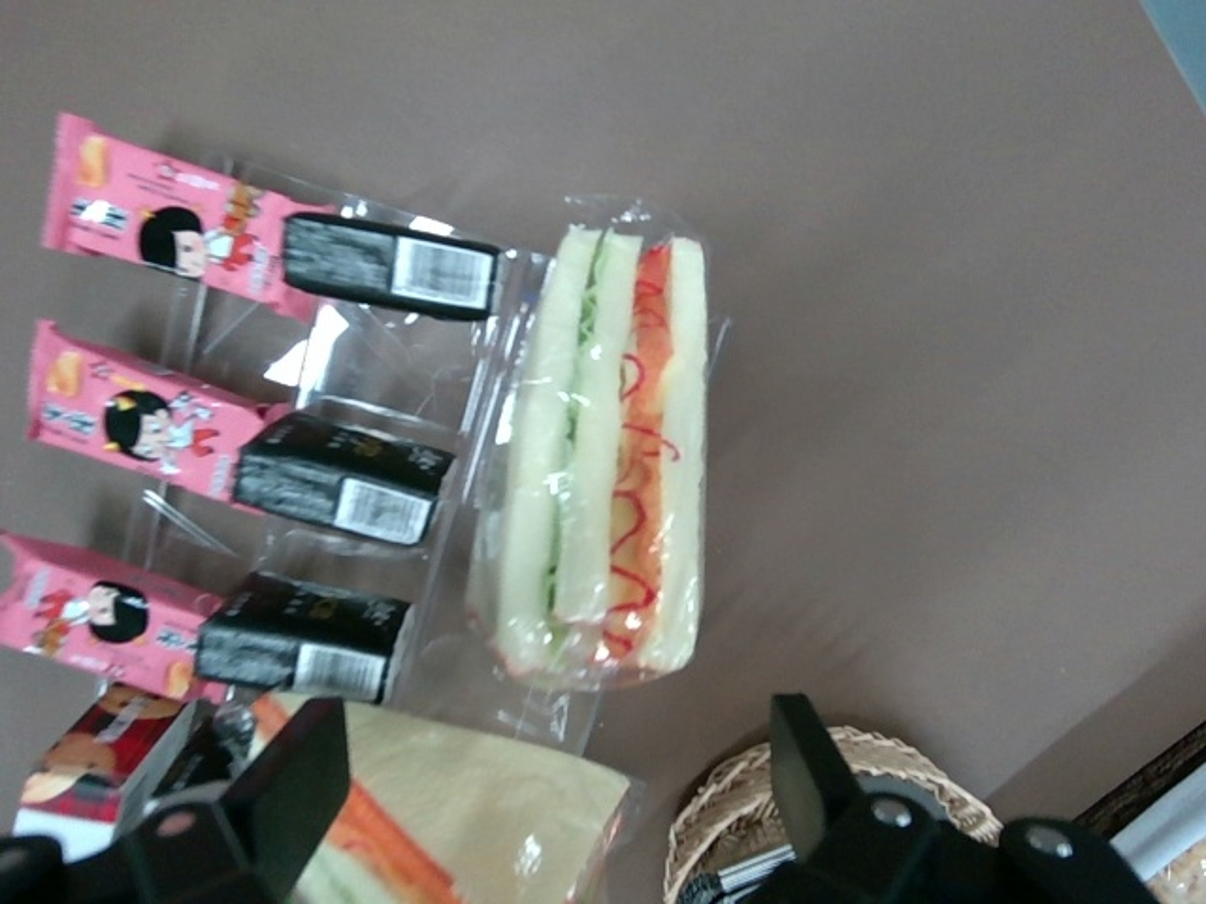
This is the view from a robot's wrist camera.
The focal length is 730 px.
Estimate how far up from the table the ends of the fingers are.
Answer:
27.1 centimetres
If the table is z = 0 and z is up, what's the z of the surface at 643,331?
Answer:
18.8 centimetres
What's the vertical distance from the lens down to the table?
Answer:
41.1 centimetres
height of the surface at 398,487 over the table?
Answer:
14.3 centimetres
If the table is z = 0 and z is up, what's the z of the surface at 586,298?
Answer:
17.9 centimetres
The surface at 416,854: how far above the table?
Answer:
21.9 centimetres
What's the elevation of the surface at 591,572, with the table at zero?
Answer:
24.4 centimetres
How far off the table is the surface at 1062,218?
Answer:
0.0 centimetres
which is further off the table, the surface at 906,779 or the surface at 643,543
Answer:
the surface at 643,543
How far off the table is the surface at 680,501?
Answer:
22.7 centimetres
